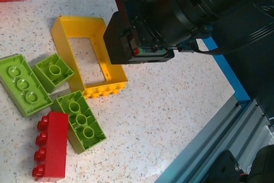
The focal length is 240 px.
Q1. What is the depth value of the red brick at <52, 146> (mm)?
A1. about 224 millimetres

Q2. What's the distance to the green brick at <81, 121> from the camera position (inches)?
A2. about 10.6 inches

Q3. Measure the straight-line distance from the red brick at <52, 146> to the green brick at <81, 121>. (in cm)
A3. about 5.3 centimetres

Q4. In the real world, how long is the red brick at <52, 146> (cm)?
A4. about 6.4 centimetres

